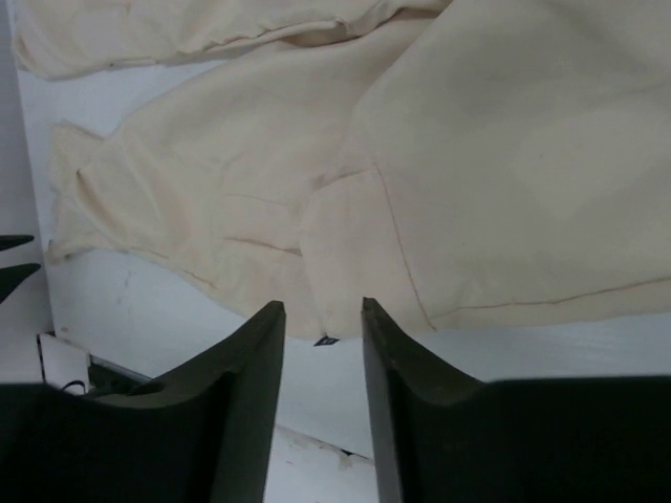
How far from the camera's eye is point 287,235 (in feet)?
1.041

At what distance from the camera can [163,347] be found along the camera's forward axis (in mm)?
464

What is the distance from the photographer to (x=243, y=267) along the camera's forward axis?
13.86 inches

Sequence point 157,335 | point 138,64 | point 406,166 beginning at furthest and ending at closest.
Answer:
point 157,335 > point 138,64 > point 406,166

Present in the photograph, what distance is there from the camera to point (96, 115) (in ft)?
1.591

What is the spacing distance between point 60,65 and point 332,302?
51.2cm

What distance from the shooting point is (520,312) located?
22.1 cm

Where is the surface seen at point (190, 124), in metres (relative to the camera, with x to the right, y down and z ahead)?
(-0.126, -0.111, 0.352)

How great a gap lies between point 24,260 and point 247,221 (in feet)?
1.792

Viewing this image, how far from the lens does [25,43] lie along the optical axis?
0.559 meters

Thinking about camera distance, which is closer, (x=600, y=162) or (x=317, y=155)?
(x=600, y=162)

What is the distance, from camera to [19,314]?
700mm

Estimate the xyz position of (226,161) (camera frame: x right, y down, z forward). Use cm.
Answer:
(-9.2, -7.7, 34.6)

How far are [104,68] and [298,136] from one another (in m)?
0.311

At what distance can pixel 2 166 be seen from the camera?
660 millimetres

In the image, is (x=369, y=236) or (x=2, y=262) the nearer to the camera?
(x=369, y=236)

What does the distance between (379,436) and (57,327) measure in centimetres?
73.9
